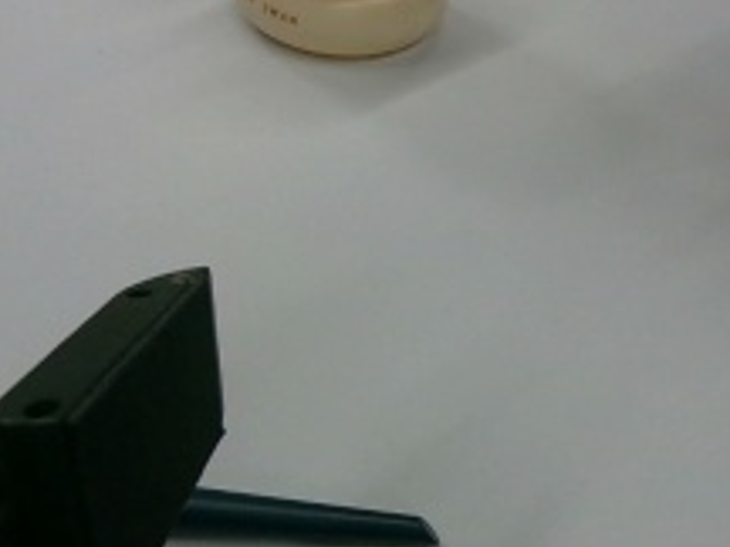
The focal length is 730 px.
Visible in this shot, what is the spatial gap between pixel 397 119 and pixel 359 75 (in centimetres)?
3.5

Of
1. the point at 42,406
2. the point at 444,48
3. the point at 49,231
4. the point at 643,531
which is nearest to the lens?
the point at 42,406

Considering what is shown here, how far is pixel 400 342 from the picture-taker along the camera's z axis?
0.23 m

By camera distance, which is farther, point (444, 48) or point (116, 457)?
point (444, 48)

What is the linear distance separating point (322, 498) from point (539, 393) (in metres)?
0.07

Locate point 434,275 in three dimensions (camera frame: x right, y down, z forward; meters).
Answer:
(0.024, 0.000, 0.247)

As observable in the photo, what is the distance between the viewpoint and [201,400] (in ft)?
0.30

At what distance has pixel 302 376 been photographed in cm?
21.7

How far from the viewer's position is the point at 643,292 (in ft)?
0.81

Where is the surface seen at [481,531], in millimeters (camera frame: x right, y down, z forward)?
(30, 66, 188)

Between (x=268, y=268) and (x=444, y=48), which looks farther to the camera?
(x=444, y=48)

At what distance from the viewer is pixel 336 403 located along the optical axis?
0.21 metres

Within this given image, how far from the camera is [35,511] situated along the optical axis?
0.07 metres

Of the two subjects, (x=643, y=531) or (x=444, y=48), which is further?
(x=444, y=48)

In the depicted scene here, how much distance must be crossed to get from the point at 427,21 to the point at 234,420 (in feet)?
0.70

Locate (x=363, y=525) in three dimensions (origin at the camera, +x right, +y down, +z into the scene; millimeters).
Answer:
(0, 62, 181)

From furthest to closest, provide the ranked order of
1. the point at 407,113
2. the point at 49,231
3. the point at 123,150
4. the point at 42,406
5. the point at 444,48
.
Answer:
the point at 444,48, the point at 407,113, the point at 123,150, the point at 49,231, the point at 42,406

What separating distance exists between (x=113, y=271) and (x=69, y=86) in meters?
0.11

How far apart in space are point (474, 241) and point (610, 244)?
0.05 m

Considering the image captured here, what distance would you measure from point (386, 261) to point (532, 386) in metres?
0.07

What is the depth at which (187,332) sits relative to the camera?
0.293ft

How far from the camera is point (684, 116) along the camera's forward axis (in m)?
0.32

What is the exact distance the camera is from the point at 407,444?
0.668 ft
